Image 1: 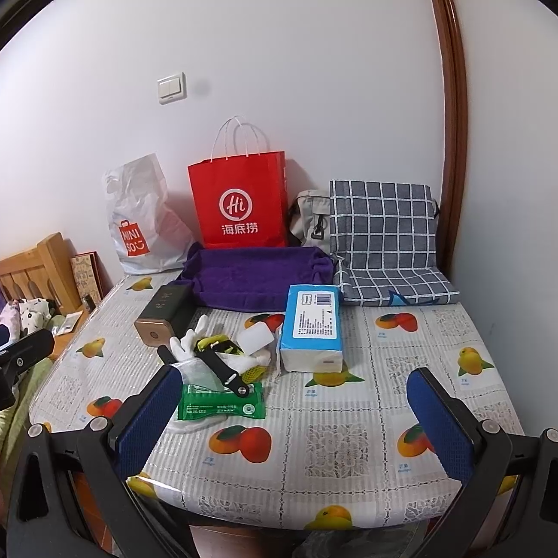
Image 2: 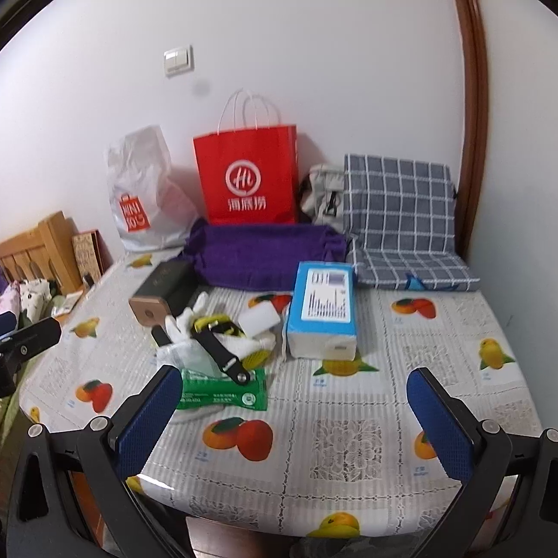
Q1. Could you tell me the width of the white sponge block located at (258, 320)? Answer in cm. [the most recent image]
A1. Approx. 5.2 centimetres.

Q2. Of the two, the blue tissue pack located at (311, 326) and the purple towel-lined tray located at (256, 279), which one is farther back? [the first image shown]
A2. The purple towel-lined tray.

